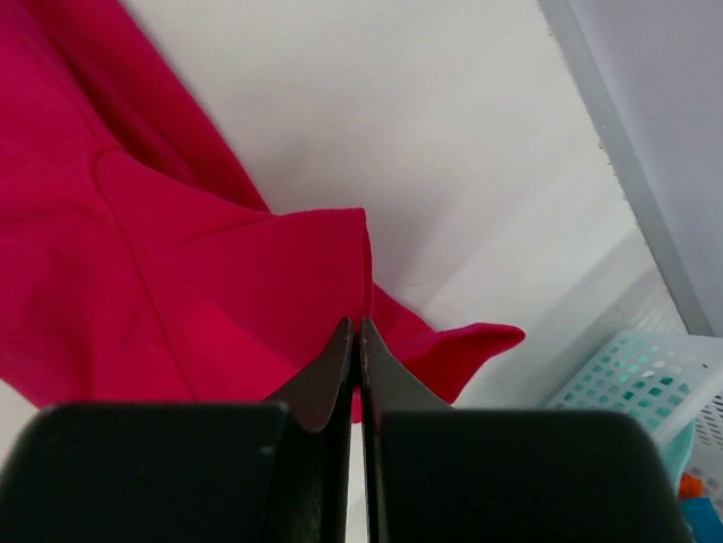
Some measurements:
* **pixel [384, 110] depth (from camera):** 26.2 centimetres
* **pixel [581, 182] camera range:** 31.8 centimetres
* **pixel [402, 119] camera depth:** 26.6 centimetres
